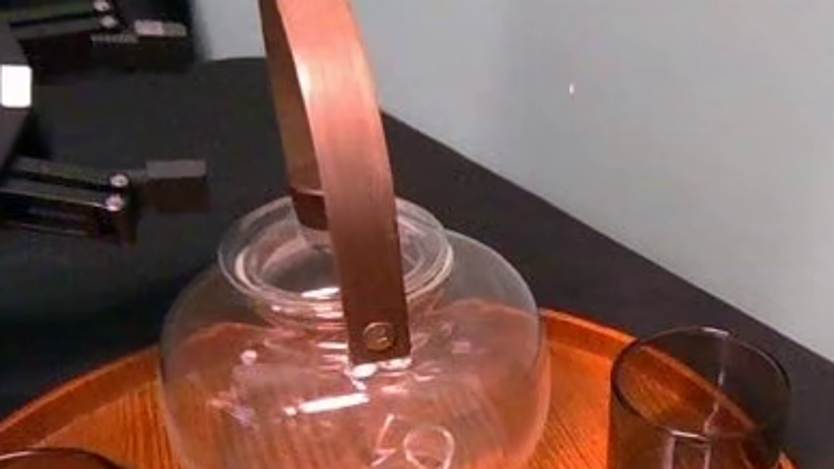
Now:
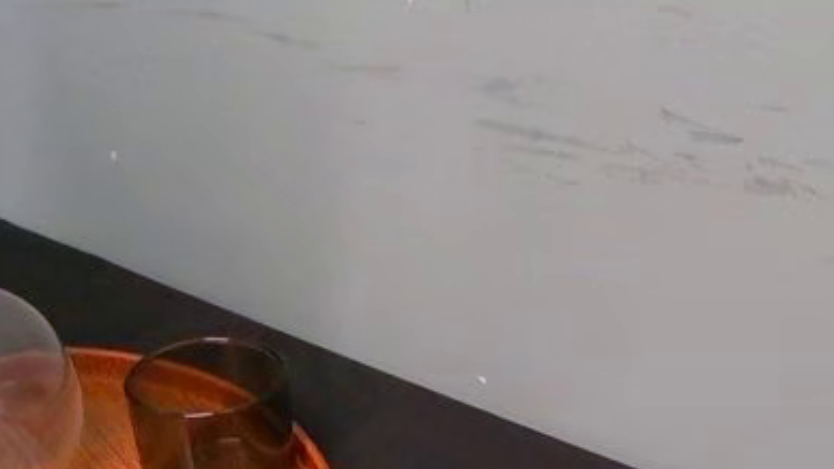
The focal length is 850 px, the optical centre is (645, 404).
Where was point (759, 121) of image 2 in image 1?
out of view
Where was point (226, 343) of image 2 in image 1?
[723, 338]
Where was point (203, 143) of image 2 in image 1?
[679, 81]
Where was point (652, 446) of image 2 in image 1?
out of view
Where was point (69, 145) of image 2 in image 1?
[533, 77]
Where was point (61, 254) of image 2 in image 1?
[508, 192]
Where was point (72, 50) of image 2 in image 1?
out of view
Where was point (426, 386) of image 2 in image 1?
out of view
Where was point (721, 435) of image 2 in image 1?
out of view
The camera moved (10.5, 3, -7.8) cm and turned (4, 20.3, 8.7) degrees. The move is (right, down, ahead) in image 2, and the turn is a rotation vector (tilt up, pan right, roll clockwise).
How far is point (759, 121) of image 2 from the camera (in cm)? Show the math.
Match in image 1: out of view, so can't triangulate
Estimated depth ≈ 36.7 cm
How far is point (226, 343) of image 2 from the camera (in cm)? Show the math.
Match in image 1: (723, 338)
Lens distortion: small
Without the rotation = (723, 338) rotated by (-4, -20.3, -8.7) degrees = (411, 409)
Shift in x = 411 - 226 = 185 px
Pixels from centre = 411 - 645 = -234 px
Depth = (focal length · move right - pixels from centre · move ahead) / shift = (850 · 10.5 - (-234) · (-7.8)) / 185 = (8925 - 1825.2) / 185 = 7099.8 / 185 = 38.4 cm
